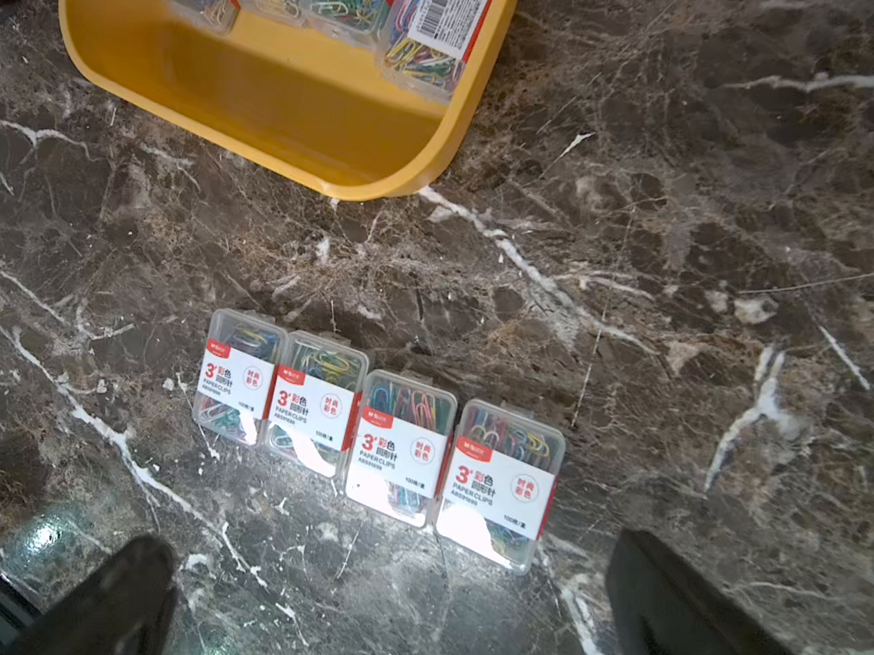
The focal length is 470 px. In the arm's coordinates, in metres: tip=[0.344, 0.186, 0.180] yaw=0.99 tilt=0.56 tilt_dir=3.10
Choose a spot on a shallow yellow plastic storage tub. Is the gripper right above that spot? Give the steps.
Shallow yellow plastic storage tub: at (289, 95)
Going straight down, the gripper lands at: (484, 401)
Error right in the image ≈ -0.120 m
Error up in the image ≈ 0.165 m
Image right, in the arm's axes = (cos(yaw), sin(yaw)) = (cos(0.99), sin(0.99)) = (0.549, 0.836)
Image up, in the arm's axes = (-sin(yaw), cos(yaw)) = (-0.836, 0.549)
Move = error right × image right + error up × image up = -0.120 × (0.549, 0.836) + 0.165 × (-0.836, 0.549) = (-0.204, -0.010) m
New position = tip + move = (0.344, 0.186) + (-0.204, -0.010) = (0.140, 0.176) m
Distance to move = √((-0.204)² + (-0.010)²) = 0.204 m
Lined up (within 0.02 m)? 0.204 ≥ 0.02, so no
